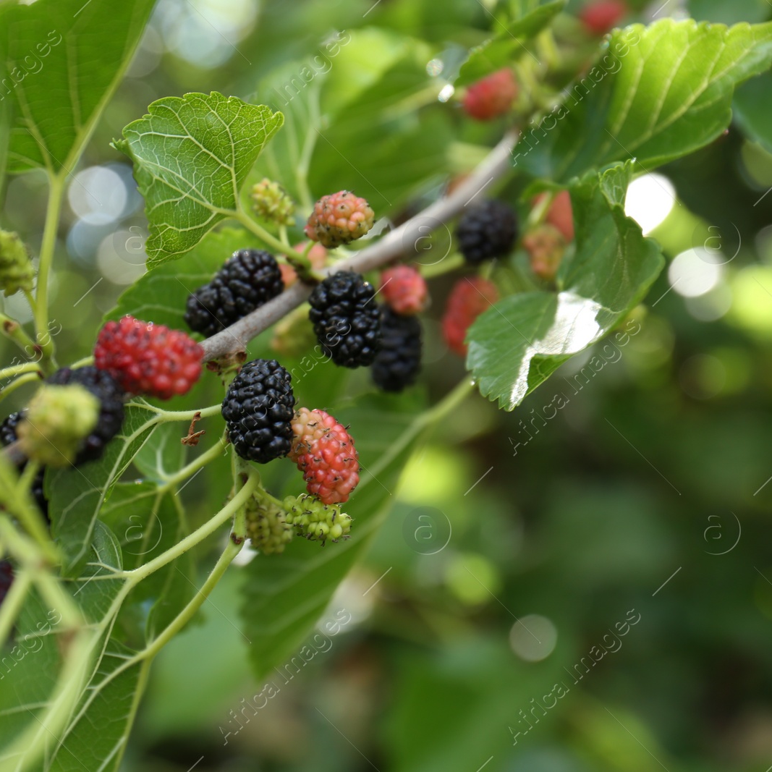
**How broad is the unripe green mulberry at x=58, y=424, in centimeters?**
About 1.0 centimeters, judging by the image.

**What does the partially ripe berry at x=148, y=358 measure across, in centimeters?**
About 1.3 centimeters across.

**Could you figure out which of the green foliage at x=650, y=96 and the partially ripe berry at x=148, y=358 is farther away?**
I'd go with the green foliage.

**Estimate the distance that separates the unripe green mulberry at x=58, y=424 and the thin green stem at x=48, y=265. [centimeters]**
approx 4.3 centimeters

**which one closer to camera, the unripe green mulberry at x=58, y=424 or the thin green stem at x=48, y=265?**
Should be the unripe green mulberry.

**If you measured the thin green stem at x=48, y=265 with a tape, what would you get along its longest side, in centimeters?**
Estimated 3.5 centimeters.

